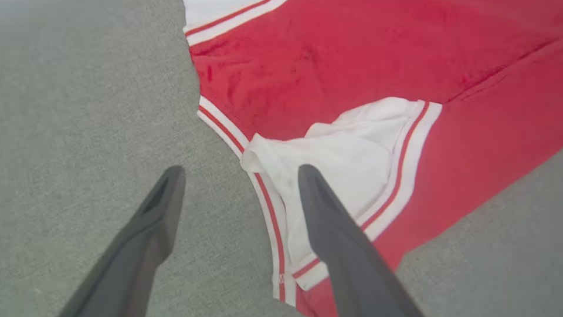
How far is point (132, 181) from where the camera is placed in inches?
8.37

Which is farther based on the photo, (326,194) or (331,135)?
(331,135)

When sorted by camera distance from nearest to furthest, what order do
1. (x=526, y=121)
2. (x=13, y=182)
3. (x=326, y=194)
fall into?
(x=326, y=194) < (x=13, y=182) < (x=526, y=121)

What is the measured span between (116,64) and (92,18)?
0.071 metres

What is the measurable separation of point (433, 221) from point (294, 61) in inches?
6.46

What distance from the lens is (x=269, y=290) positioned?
201 mm

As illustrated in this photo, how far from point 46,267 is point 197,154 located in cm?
13.8

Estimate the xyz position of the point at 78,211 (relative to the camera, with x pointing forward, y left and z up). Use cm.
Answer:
(20.4, 15.4, -4.0)

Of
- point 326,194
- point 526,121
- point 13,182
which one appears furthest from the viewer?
point 526,121

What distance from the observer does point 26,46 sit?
9.92 inches

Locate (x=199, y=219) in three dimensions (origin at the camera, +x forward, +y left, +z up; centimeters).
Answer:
(20.8, 6.1, -4.5)

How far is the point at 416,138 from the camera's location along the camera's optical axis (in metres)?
0.224

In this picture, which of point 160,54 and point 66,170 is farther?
point 160,54

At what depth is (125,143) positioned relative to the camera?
221mm

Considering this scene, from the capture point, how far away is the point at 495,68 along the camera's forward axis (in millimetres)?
260

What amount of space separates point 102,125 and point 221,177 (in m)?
0.111

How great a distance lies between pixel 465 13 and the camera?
0.274m

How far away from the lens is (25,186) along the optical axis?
207 millimetres

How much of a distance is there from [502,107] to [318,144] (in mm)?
165

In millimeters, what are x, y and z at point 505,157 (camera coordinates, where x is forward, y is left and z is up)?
(239, -177, 1)

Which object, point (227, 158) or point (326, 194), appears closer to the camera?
point (326, 194)

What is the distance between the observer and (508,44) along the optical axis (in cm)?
26.8

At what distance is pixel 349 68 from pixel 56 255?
0.273 m
